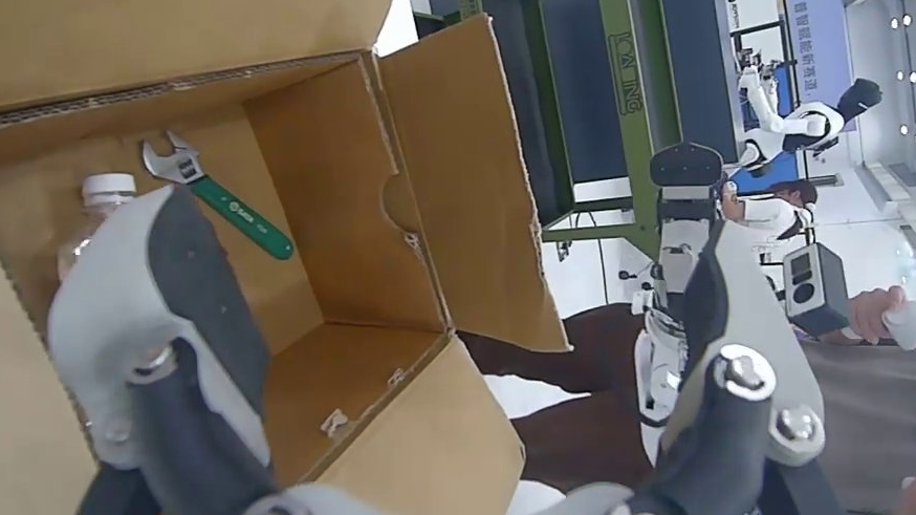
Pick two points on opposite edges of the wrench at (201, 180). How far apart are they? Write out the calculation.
Real size ~ 14.5 cm
Edges: (144, 141), (294, 243)
Size in pixels = sqrt((294 - 144)**2 + (243 - 141)**2) = 181 px
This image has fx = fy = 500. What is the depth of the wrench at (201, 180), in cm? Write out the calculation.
Depth = focal length * real size / size in pixels = 500 * 14.5 / 181 = 40.1 cm
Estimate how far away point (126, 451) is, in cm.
7.5
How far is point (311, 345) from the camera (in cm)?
44.1
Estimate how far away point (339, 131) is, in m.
0.389
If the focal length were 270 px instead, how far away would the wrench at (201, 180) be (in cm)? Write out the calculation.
Depth = focal length * real size / size in pixels = 270 * 14.5 / 181 = 21.6 cm
